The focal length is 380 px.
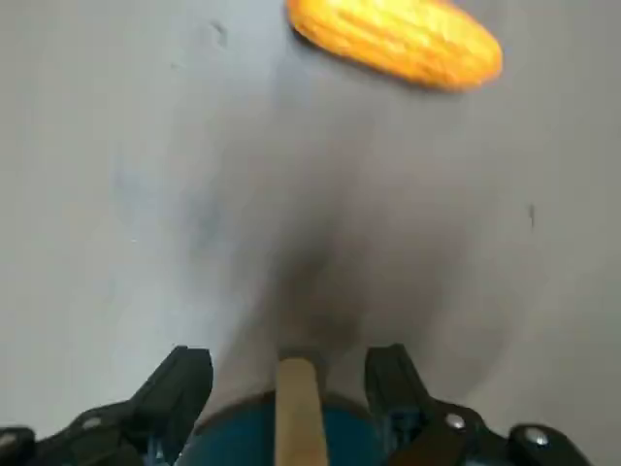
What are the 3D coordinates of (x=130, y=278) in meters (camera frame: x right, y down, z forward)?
(-0.141, 0.032, 0.288)

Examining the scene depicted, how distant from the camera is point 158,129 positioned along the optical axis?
249 millimetres

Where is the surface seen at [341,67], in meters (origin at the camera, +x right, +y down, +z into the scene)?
(0.018, -0.111, 0.244)

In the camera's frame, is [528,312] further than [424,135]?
Yes

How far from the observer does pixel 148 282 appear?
29.1 cm

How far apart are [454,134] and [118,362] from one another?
1.071 ft

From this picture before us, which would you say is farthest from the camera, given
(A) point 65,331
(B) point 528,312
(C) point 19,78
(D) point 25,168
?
(B) point 528,312

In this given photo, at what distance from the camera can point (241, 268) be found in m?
0.294

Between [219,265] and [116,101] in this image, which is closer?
[116,101]

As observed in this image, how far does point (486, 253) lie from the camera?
1.016ft

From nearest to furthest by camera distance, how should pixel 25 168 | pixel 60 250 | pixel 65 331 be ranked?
pixel 25 168 → pixel 60 250 → pixel 65 331

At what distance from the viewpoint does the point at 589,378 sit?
1.243 ft

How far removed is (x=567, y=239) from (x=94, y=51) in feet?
1.231

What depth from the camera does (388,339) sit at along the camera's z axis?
0.334m

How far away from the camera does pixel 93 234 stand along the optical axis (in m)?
0.272

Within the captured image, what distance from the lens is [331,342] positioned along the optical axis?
0.330 meters

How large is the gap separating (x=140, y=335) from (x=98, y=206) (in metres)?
0.113

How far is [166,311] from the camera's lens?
0.992 ft

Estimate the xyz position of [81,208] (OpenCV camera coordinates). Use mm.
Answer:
(-164, -20, 264)

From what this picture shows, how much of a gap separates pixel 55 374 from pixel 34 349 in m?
0.029

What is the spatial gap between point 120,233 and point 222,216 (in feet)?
0.248

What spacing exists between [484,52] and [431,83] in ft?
0.107

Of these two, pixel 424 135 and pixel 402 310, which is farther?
pixel 402 310
